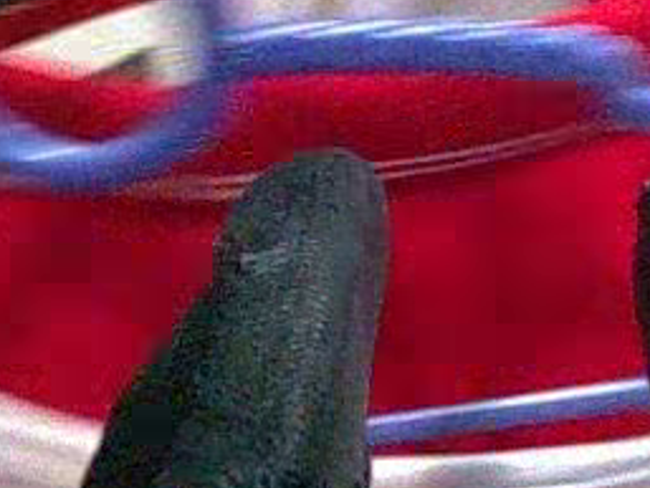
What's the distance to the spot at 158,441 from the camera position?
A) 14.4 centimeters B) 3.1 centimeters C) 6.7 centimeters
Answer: C)
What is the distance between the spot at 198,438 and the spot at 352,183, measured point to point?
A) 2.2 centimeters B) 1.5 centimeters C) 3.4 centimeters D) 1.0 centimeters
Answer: C)
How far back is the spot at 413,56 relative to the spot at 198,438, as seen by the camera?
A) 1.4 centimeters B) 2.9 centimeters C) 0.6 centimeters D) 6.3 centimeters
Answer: D)
